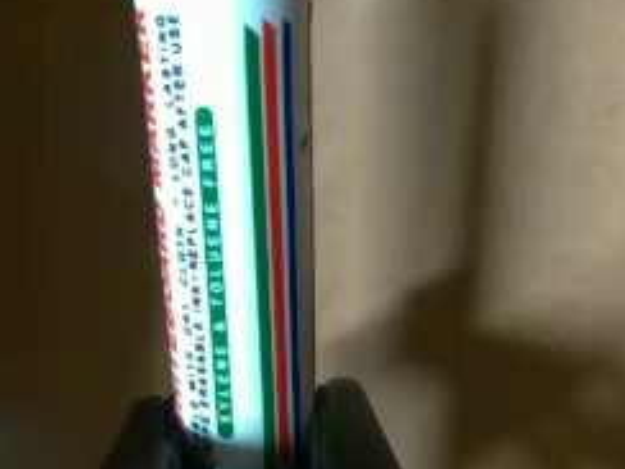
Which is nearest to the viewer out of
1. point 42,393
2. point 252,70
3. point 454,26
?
point 252,70

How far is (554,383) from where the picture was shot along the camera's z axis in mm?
136

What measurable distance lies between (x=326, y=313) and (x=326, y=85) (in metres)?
0.04

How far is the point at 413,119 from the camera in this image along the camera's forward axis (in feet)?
0.40

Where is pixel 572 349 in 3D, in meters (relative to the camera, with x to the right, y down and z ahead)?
(0.040, 0.017, 0.134)

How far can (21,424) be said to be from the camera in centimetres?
14.8

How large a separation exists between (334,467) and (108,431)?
82 mm

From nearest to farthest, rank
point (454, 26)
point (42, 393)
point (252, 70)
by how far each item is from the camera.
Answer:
point (252, 70), point (454, 26), point (42, 393)

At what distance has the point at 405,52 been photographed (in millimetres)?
119

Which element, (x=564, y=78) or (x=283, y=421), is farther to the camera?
(x=564, y=78)

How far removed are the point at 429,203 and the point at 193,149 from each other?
0.211ft

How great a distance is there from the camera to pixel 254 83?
6.7cm

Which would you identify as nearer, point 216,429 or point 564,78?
point 216,429

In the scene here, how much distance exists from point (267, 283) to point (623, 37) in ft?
0.23

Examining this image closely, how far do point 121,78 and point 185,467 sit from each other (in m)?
0.07

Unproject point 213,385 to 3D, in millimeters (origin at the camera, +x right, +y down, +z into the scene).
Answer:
(-9, 14, 76)

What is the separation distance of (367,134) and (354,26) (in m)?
0.02

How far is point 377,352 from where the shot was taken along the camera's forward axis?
0.14 m

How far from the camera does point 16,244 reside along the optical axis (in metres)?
0.14

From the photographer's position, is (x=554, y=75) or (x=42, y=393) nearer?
(x=554, y=75)

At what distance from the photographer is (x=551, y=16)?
0.12m

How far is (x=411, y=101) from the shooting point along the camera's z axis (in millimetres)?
122

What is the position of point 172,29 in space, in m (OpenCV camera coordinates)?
(-0.011, -0.017, 0.066)
